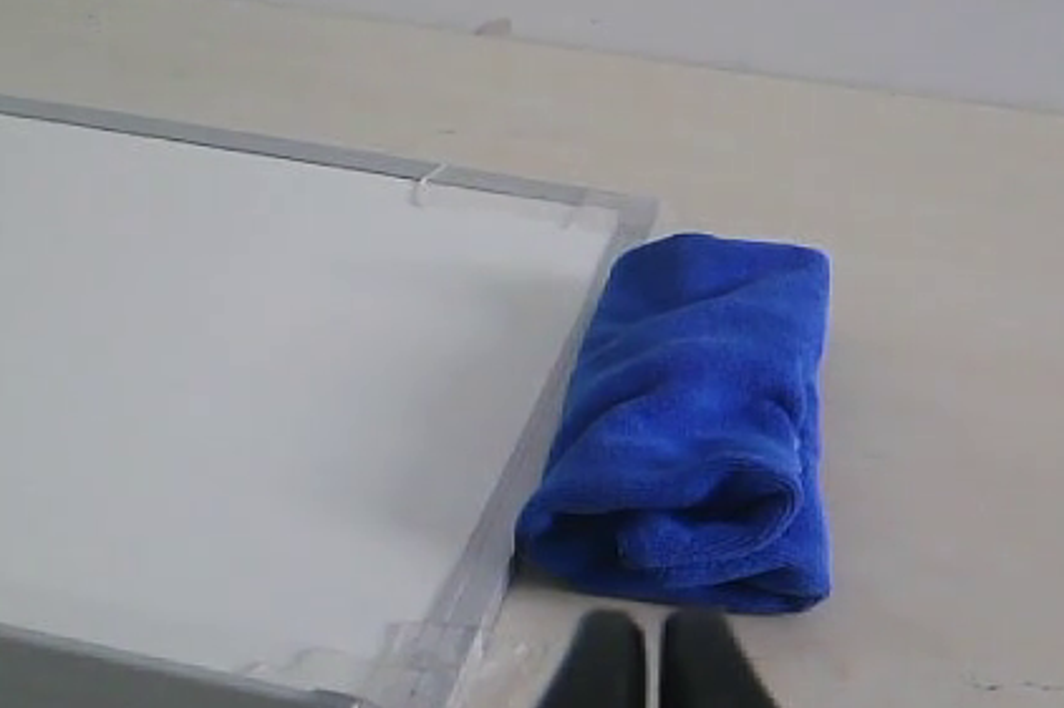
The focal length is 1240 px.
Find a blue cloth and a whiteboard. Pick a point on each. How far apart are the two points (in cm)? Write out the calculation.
Blue cloth: pixel (676, 497), depth ≈ 34.0 cm
Whiteboard: pixel (210, 414), depth ≈ 40.5 cm
Gap in the image plane ≈ 15.2 cm
Depth gap = 40.5 − 34.0 = 6.5 cm
Straight-line distance = √(gap in the image plane² + depth gap²) = √(15.2² + 6.5²) = 16.5 cm
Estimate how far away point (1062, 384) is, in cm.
45.4
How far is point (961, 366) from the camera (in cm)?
45.8
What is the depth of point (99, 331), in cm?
43.7
